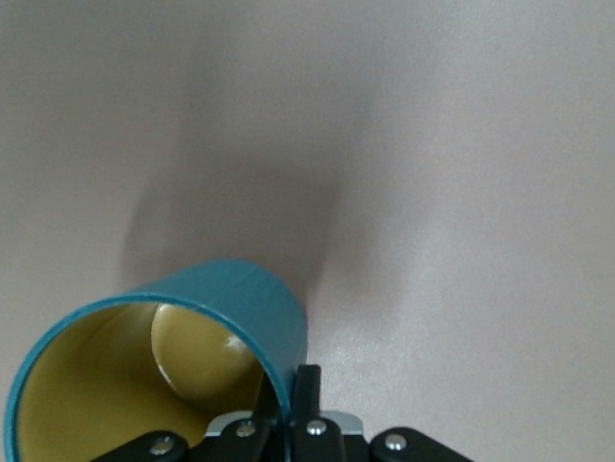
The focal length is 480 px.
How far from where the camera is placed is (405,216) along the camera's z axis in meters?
0.226

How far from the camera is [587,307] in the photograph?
0.734ft

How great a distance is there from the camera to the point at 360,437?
118 mm

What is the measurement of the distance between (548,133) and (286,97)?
12.7cm

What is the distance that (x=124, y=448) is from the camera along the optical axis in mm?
112

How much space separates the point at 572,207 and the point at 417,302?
0.288ft

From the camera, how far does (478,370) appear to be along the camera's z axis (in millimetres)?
224

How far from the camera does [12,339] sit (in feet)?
0.747

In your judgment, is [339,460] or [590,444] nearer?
[339,460]

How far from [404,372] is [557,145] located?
131 millimetres

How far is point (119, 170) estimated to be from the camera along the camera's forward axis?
0.749 feet

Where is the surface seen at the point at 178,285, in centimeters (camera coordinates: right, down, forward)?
(-4.2, 1.8, 15.7)

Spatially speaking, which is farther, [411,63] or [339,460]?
[411,63]

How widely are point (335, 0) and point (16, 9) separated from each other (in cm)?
15.3

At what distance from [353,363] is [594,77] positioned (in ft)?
0.593

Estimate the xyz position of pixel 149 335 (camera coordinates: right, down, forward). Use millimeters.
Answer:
(-69, 45, 210)

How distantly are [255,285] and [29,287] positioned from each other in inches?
4.62

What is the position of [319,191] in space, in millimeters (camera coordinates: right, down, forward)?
(6, -19, 227)

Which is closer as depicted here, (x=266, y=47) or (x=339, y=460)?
(x=339, y=460)

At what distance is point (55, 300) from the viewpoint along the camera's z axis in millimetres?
228

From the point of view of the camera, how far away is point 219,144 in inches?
8.97
